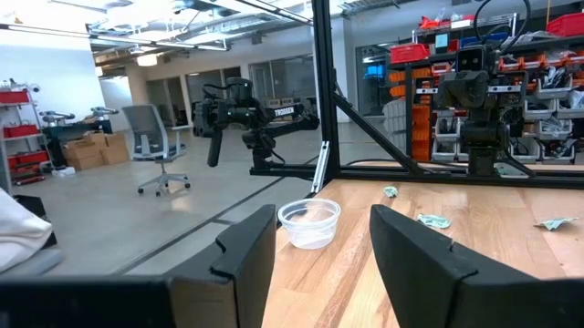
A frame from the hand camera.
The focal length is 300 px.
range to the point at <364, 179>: 79 cm
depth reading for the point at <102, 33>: 493 cm
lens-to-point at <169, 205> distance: 322 cm
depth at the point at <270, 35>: 527 cm
